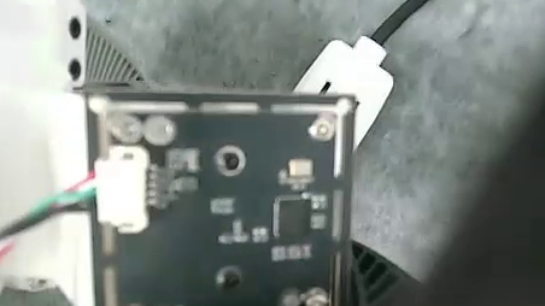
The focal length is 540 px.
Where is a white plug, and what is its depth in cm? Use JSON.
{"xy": [346, 69], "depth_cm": 19.7}
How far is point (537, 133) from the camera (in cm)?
21.2
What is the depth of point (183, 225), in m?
0.094
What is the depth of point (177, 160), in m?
0.092
